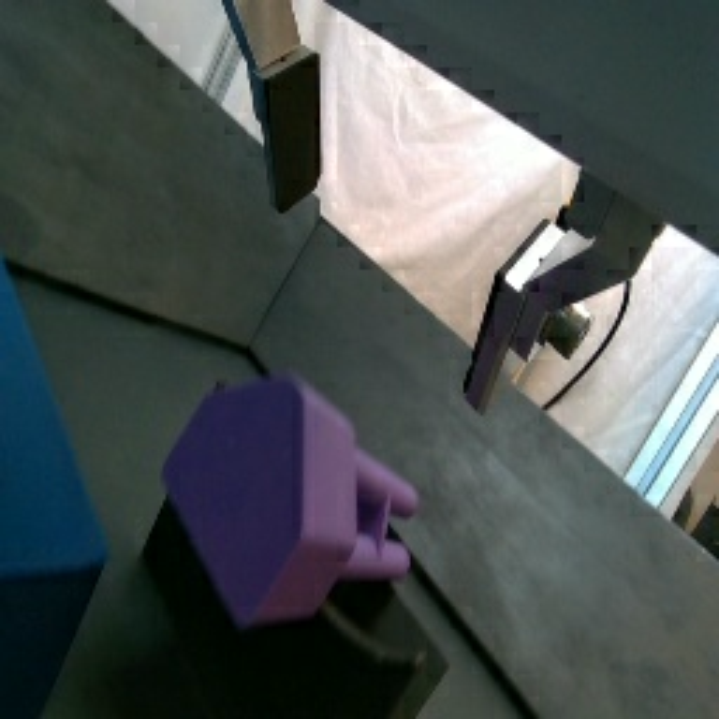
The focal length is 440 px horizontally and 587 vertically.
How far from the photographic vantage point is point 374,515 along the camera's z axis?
211 millimetres

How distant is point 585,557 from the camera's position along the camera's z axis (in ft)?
1.230

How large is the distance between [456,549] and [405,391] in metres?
0.137

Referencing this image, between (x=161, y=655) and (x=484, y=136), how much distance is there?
63.0cm

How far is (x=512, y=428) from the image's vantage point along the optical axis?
0.447m

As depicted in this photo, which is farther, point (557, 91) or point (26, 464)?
point (26, 464)

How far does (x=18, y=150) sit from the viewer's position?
0.314 m

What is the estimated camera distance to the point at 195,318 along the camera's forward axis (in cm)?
43.5

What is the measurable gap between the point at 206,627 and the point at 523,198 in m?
0.545

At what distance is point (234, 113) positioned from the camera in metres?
0.920

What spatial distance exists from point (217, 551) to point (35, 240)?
0.289m

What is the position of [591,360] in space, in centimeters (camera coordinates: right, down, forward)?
(28.8, -0.1, 52.3)

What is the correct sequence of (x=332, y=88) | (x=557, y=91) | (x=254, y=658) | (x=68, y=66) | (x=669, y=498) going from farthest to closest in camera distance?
(x=332, y=88) > (x=669, y=498) > (x=68, y=66) > (x=254, y=658) > (x=557, y=91)

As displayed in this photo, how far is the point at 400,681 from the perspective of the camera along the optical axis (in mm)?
139

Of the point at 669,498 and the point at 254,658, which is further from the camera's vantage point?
the point at 669,498

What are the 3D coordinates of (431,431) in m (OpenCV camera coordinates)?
(0.080, 0.052, 0.440)

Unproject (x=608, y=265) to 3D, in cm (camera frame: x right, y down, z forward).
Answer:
(5.4, -1.5, 9.2)

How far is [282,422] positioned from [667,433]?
48.7cm

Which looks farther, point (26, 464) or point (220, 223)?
point (220, 223)

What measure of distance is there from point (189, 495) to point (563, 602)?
33.0cm

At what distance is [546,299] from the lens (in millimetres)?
103

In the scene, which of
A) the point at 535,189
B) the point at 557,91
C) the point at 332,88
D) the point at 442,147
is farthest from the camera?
the point at 332,88

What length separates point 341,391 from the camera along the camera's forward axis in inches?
18.32
